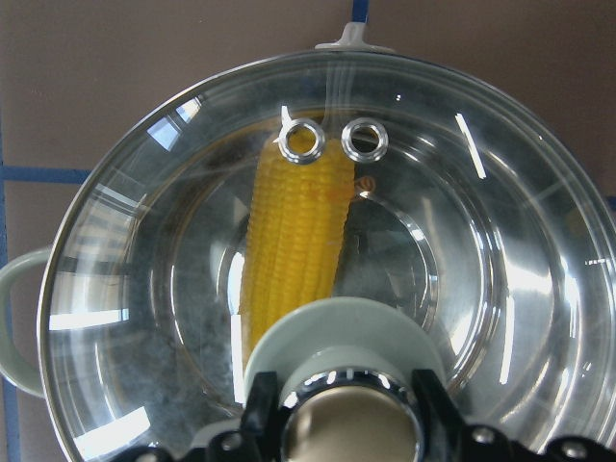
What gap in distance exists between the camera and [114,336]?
0.213 metres

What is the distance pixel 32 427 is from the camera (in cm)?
33.5

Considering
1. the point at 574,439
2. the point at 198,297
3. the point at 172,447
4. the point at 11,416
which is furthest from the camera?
the point at 11,416

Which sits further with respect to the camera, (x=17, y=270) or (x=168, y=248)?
(x=168, y=248)

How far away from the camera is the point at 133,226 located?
0.201 metres

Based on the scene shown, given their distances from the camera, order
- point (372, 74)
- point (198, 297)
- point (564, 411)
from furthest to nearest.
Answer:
point (198, 297)
point (564, 411)
point (372, 74)

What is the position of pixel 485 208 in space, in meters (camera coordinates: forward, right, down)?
(0.228, 0.088, -0.010)

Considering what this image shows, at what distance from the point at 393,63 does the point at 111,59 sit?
206mm

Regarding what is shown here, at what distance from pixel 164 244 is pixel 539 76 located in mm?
258

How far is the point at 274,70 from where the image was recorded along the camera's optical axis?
170 mm

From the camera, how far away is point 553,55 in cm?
28.9

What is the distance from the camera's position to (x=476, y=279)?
0.827ft

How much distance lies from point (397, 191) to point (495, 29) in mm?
130

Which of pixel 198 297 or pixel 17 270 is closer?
pixel 17 270

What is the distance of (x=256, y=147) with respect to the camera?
0.670 feet

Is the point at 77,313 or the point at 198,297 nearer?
the point at 77,313

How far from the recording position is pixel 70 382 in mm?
189

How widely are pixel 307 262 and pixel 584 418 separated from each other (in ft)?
0.461

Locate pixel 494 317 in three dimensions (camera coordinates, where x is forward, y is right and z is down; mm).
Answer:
(245, 99, 49)

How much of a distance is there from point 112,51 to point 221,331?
193 millimetres

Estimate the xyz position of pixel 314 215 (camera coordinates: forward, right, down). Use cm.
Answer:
(21.0, 0.0, -0.6)

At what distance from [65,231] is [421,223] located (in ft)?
0.610

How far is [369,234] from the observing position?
0.277m
